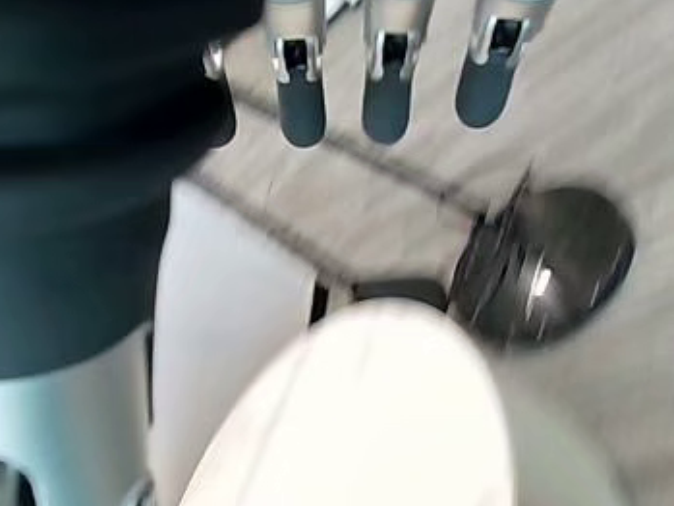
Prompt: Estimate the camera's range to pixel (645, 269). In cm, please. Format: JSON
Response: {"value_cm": 90.3}

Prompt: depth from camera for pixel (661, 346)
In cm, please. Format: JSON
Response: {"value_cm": 82.2}

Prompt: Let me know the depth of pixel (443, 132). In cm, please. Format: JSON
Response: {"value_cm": 150.1}

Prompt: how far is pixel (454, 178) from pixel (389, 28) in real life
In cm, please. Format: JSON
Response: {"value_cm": 119.8}

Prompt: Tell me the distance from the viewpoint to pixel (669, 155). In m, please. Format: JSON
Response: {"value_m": 0.989}

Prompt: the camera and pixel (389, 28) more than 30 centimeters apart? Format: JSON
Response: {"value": false}

